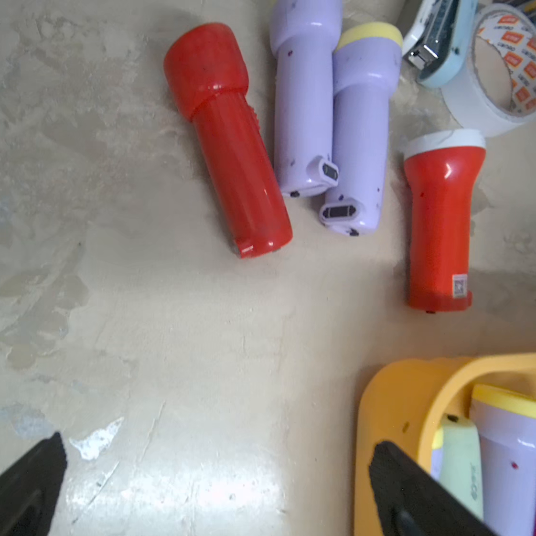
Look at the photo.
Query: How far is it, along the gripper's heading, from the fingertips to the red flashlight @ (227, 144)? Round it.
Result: 14 cm
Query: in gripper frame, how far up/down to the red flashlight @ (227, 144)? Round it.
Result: up: 7 cm
